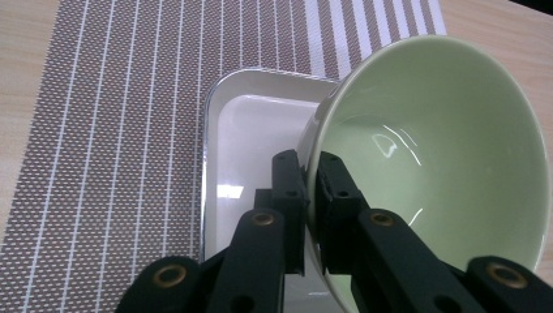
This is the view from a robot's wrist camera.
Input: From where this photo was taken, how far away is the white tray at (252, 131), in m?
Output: 0.169 metres
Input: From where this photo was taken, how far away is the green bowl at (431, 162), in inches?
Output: 7.1 inches
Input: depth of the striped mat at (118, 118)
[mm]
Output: 147 millimetres
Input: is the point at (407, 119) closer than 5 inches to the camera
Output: no
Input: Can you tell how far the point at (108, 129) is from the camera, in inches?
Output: 5.7 inches
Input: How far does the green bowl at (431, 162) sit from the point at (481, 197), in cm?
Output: 3.4 centimetres
